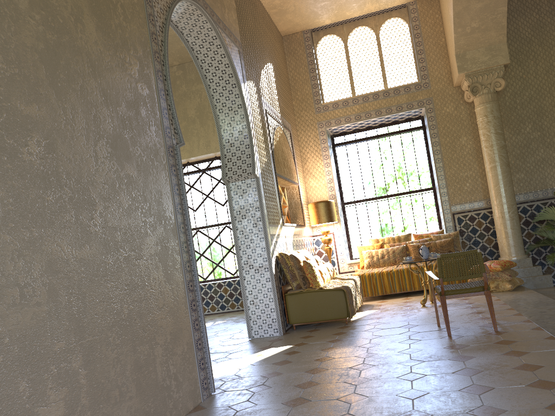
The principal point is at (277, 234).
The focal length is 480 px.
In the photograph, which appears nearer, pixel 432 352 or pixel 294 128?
pixel 432 352

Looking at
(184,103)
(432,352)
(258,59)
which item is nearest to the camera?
(432,352)

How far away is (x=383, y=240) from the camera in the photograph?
13.4m

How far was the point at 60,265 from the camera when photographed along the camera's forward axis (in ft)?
12.1

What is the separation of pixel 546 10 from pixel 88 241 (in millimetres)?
13497

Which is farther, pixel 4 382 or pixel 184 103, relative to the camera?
pixel 184 103

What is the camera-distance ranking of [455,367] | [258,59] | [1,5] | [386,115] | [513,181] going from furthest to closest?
[386,115] > [513,181] > [258,59] > [455,367] > [1,5]

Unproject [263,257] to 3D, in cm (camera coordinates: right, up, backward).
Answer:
(-28, -44, -933)

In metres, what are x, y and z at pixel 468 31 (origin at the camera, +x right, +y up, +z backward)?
(4.65, 4.97, -11.71)

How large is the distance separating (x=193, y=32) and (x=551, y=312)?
7549 millimetres

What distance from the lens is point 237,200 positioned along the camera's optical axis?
9458 mm

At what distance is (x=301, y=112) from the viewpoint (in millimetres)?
14222

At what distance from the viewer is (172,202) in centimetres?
567

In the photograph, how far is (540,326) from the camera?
680 cm

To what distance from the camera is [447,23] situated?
12.5 m

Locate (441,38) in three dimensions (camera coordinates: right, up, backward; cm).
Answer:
(453, 542, -1322)

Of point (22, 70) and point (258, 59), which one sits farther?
point (258, 59)

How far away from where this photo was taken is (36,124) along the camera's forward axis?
12.1 ft

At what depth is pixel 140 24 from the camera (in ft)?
18.4

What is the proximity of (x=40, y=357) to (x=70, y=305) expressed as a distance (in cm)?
49

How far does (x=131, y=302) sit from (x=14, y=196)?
1.56 metres

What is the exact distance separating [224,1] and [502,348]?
7.63m

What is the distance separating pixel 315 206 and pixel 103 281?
30.4 feet
